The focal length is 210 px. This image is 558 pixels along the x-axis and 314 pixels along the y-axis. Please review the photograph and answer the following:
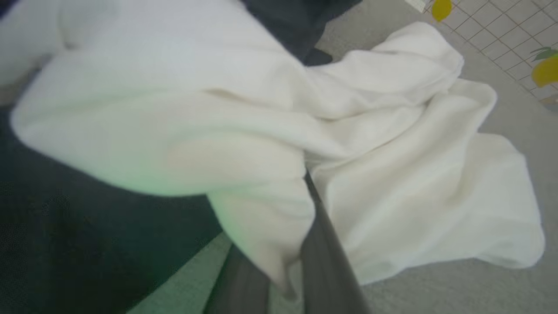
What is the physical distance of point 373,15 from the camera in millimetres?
202

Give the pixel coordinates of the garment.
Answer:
[392,153]

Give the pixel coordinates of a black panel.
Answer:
(87, 244)

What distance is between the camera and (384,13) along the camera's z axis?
0.21 meters
